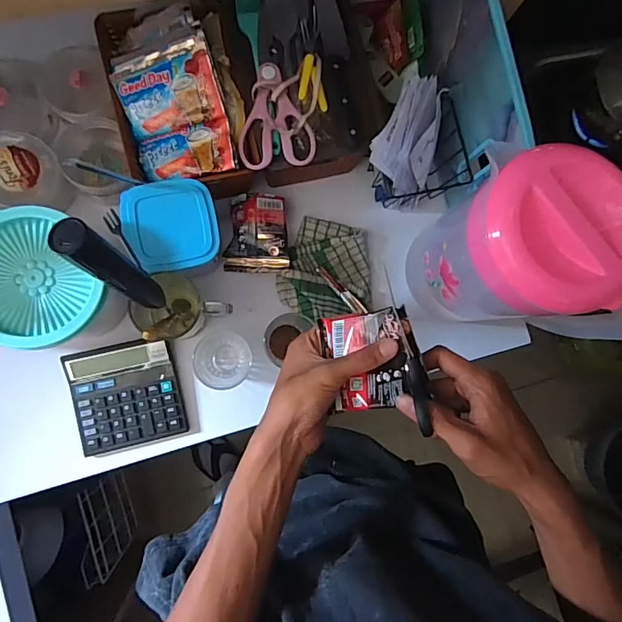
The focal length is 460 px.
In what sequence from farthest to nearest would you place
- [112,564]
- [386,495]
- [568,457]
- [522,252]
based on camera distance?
[568,457]
[112,564]
[386,495]
[522,252]

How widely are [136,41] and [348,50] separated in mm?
246

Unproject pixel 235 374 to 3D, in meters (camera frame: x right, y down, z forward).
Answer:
(-0.099, 0.083, 0.595)

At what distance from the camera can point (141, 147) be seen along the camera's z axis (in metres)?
0.533

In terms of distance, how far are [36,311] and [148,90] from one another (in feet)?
0.879

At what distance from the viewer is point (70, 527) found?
91.8cm

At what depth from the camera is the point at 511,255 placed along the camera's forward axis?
1.323 feet

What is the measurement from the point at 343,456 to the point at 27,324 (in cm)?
36.0

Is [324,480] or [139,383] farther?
[139,383]

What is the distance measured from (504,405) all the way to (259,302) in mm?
352

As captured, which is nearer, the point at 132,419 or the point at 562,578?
the point at 562,578

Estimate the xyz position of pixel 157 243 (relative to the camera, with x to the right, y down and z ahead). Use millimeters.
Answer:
(-166, -73, 492)

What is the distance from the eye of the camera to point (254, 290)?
61.4 cm

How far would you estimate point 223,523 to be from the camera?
14.36 inches

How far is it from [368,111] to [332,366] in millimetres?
326

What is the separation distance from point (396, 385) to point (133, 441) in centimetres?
37.0

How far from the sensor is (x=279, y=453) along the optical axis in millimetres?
371

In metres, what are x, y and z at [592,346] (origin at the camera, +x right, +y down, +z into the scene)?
(0.914, 0.117, 1.479)

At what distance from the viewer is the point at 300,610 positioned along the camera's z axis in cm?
37.4

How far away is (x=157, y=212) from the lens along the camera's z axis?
1.632 feet

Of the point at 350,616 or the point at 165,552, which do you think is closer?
the point at 350,616

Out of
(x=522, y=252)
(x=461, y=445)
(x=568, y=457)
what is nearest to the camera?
(x=461, y=445)

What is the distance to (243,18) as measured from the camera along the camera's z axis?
1.759 feet
